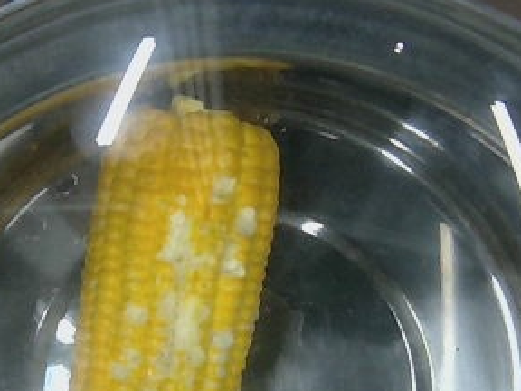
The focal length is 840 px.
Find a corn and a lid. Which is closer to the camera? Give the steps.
Corn: pixel (187, 201), depth ≈ 21.7 cm
Lid: pixel (507, 297), depth ≈ 24.9 cm
Depths: 21.7 < 24.9
Closer to the camera: corn
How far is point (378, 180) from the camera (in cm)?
24.1
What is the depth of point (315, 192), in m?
0.257
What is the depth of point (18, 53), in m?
0.180
